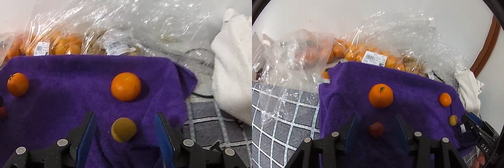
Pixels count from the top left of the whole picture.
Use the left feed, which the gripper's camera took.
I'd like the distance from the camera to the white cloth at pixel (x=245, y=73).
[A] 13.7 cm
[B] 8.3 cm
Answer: [A] 13.7 cm
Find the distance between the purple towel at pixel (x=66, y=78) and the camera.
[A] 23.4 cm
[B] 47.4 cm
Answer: [A] 23.4 cm
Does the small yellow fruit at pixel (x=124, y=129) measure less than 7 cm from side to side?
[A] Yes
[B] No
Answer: [A] Yes
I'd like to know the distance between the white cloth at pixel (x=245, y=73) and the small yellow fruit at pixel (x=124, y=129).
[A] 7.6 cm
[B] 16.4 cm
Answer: [B] 16.4 cm
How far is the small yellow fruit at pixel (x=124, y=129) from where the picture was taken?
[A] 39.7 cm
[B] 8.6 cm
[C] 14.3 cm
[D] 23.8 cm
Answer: [C] 14.3 cm
